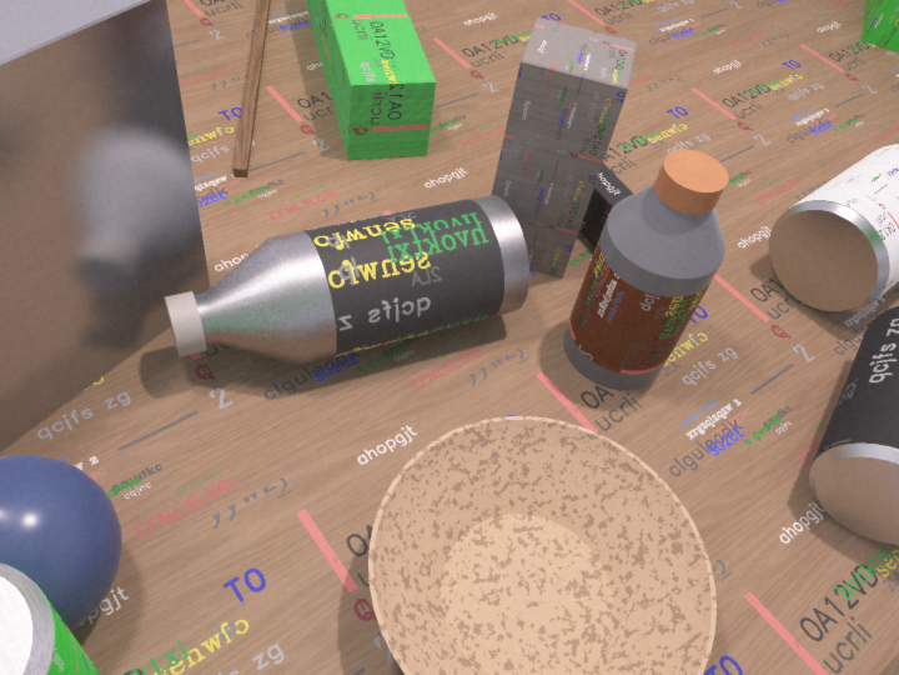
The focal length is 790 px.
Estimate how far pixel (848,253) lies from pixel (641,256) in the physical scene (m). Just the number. 0.166
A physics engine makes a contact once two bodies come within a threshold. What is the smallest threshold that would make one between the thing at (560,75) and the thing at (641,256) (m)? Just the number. 0.028
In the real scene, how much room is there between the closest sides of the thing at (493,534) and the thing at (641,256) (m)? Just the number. 0.060
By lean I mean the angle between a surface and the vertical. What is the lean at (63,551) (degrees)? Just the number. 40
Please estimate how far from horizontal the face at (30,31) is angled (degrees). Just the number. 0
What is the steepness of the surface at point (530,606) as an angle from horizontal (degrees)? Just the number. 0
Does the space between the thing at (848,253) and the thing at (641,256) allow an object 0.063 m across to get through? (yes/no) Yes
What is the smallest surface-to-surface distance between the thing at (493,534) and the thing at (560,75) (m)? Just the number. 0.132
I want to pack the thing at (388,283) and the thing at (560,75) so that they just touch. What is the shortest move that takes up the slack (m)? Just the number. 0.005
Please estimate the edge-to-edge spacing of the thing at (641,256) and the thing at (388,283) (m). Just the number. 0.028
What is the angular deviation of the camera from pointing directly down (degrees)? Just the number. 40
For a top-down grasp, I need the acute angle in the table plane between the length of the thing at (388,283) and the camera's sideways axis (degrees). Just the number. 23
